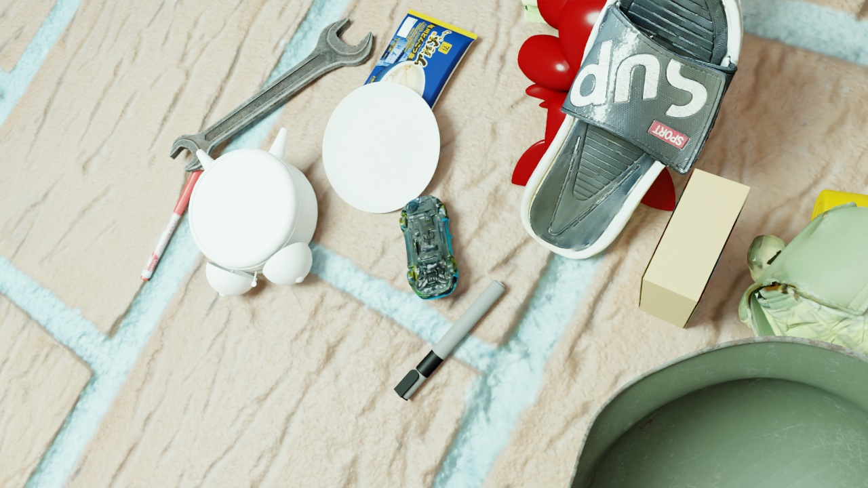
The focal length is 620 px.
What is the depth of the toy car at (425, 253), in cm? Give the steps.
Edges: (418, 197), (437, 298)
Actual span: about 10.0 cm
Span in the image = sqrt((437 - 418)^2 + (298 - 197)^2) = 103 px
Depth = focal length * actual span / span in the image = 620 * 10.0 / 103 = 60.2 cm
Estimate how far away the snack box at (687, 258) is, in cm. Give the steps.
Edges: (722, 177), (657, 317)
Actual span: about 12.1 cm
Span in the image = sqrt((722 - 657)^2 + (317 - 177)^2) = 154 px
Depth = focal length * actual span / span in the image = 620 * 12.1 / 154 = 48.7 cm
